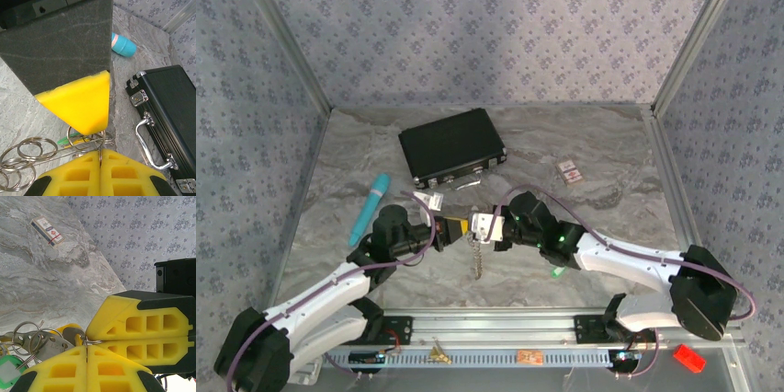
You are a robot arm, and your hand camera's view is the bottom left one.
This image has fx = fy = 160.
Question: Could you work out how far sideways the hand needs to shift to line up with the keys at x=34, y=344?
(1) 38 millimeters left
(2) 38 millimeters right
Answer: 1

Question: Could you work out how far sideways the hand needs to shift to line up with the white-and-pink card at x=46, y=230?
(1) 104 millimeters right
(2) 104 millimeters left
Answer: 2

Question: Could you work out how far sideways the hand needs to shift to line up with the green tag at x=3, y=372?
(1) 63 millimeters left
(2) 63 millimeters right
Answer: 1

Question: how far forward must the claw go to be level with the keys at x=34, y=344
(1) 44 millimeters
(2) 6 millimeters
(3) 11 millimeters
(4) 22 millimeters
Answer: 4

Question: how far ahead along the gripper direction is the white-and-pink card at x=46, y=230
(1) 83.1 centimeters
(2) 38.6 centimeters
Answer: 2

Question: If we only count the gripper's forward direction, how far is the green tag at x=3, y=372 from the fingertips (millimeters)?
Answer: 14 millimeters.

